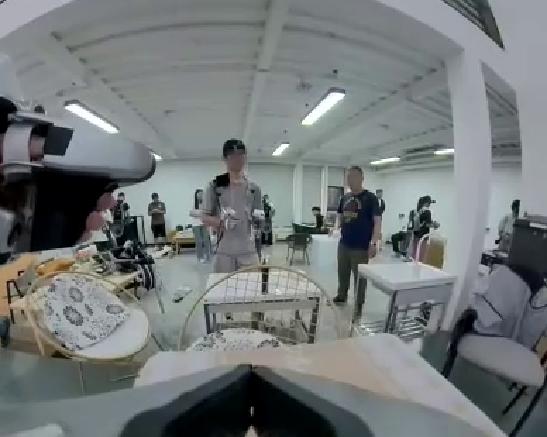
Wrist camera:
Input: How far is the point at x=410, y=133 from me, looking through this camera (cm)? Answer in a sentence.
Output: The point at x=410, y=133 sits 406 centimetres from the camera.
Input: Work out how far the point at x=415, y=110 is from the camera's viewpoint. Answer in cm. Answer in a sentence.
Output: Looking through the camera, the point at x=415, y=110 is about 307 centimetres away.
Input: I need the depth offset of the point at x=282, y=66 relative to the point at x=92, y=162, please. Answer in cm. Answer in a sentence.
Output: The front-to-back separation from the point at x=92, y=162 back to the point at x=282, y=66 is 222 centimetres.
Input: how far between the point at x=92, y=162 and the point at x=410, y=133
Answer in cm. Answer in a sentence.
Output: The segment joining the point at x=92, y=162 and the point at x=410, y=133 has a length of 526 centimetres.
Input: Tell me the distance from the viewpoint to the point at x=214, y=88. Answer in cm. Answer in a sentence.
Output: The distance between the lens and the point at x=214, y=88 is 272 centimetres.
